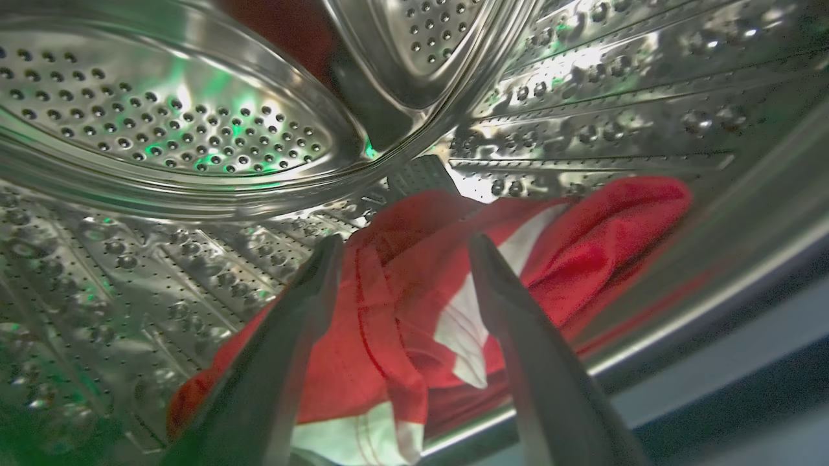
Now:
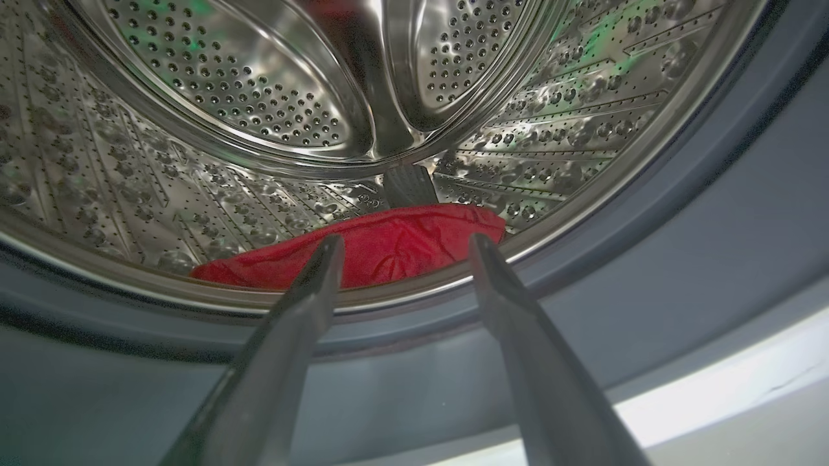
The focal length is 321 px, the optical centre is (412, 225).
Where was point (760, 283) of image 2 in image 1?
out of view
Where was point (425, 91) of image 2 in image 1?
[410, 55]
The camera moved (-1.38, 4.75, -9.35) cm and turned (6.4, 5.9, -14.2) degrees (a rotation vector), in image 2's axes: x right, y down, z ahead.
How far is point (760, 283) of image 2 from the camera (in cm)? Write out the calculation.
In image 1: out of view, so can't triangulate
Depth ≈ 11.6 cm
